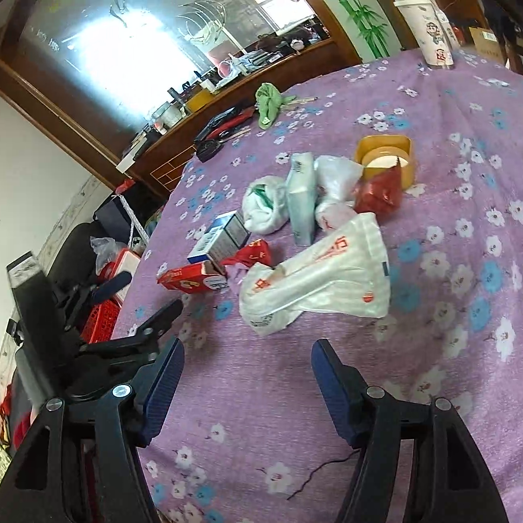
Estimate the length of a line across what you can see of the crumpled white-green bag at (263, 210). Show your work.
True size ≈ 6.3 cm
Edges: (261, 177), (266, 235)
Apparent size = √((266 - 261)² + (235 - 177)²) = 58 px
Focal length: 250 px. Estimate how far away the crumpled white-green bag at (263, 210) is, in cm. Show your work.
Distance = focal length · true size / apparent size = 250 · 6.3 / 58 = 27.2 cm
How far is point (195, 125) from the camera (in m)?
0.835
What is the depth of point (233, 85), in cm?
66.9
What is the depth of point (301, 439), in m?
0.147
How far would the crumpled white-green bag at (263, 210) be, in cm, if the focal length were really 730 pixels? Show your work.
Distance = focal length · true size / apparent size = 730 · 6.3 / 58 = 79.3 cm
